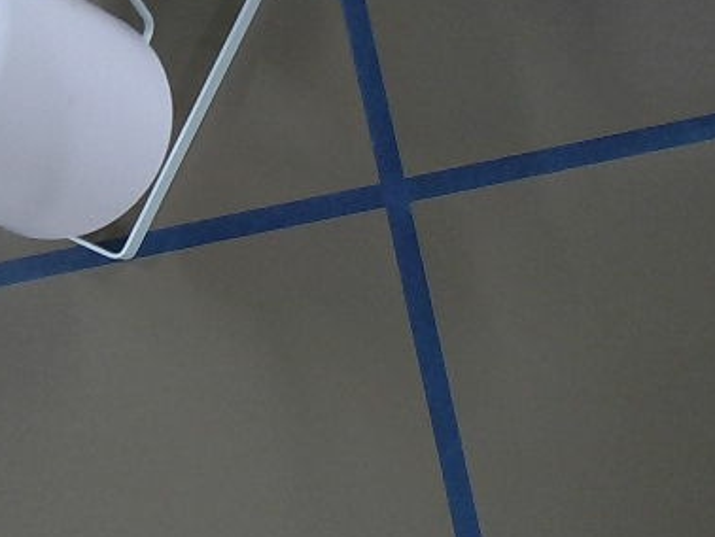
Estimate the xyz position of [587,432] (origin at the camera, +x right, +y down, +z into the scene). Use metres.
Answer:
(0.090, 0.064, 0.347)

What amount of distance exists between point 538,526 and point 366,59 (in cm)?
19.7

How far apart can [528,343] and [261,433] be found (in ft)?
0.366

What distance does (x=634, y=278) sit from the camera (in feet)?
1.144

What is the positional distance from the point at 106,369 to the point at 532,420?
17.1cm

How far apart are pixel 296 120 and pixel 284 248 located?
0.172 feet

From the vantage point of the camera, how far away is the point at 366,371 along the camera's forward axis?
1.150 feet

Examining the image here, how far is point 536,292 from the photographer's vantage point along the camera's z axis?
350 mm

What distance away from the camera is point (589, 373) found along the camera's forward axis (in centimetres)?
34.8

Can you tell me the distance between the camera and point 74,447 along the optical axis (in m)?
0.353

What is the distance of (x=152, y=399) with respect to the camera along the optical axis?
0.353 m

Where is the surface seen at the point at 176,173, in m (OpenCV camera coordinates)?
(-0.073, -0.039, 0.356)

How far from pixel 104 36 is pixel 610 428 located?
0.774 feet

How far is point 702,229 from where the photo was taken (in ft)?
1.144

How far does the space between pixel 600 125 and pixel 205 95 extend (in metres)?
0.159

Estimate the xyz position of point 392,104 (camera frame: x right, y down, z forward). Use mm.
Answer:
(14, -66, 354)

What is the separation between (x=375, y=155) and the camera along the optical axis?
35.4 cm

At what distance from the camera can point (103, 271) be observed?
0.355m
